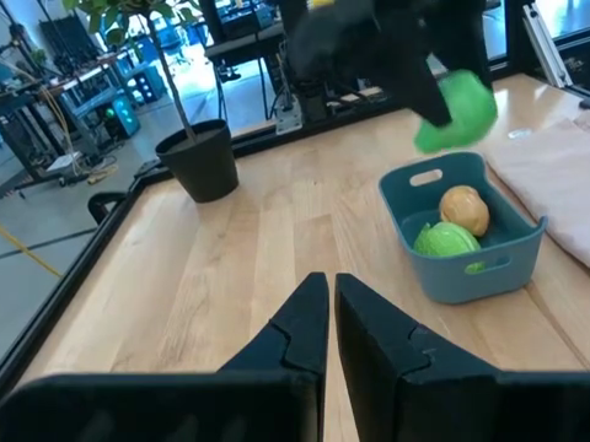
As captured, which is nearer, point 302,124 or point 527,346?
point 527,346

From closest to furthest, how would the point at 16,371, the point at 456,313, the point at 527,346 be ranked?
the point at 527,346, the point at 456,313, the point at 16,371

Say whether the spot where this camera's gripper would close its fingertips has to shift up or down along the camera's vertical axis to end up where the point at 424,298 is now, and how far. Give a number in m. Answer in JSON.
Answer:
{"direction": "down", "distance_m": 0.046}

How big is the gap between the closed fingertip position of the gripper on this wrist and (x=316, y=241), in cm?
35.0

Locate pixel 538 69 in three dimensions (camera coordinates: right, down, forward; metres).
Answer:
(0.403, -0.251, 0.652)

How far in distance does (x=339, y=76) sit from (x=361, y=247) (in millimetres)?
201

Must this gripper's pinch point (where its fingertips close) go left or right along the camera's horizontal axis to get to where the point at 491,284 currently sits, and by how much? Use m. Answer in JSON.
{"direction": "right", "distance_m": 0.143}

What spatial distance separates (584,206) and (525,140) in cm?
14.9

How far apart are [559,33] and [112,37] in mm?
768

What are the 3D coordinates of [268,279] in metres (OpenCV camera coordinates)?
(-0.028, 0.062, 0.426)

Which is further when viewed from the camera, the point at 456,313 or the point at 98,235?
the point at 98,235

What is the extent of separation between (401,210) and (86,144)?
476.6 cm

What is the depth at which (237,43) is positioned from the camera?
1.16 metres

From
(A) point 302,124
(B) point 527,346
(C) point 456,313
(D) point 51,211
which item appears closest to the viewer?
(B) point 527,346

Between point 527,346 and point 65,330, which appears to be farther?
point 65,330

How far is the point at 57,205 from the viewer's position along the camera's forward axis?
3.72 meters

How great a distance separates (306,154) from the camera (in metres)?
0.68

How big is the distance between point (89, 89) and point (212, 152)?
16.568 feet

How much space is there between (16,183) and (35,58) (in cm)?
138.7

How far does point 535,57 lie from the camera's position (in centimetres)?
65.9

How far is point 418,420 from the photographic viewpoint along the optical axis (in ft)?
0.18

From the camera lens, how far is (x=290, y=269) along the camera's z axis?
429mm

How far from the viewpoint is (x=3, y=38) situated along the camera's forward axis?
392.7cm

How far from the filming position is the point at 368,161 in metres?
0.59

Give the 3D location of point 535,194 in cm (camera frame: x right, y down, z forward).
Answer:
(23.3, -2.6, 38.2)

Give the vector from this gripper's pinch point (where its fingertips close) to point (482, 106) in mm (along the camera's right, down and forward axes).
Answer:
(114, -97, 155)

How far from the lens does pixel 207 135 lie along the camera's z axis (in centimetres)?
65.6
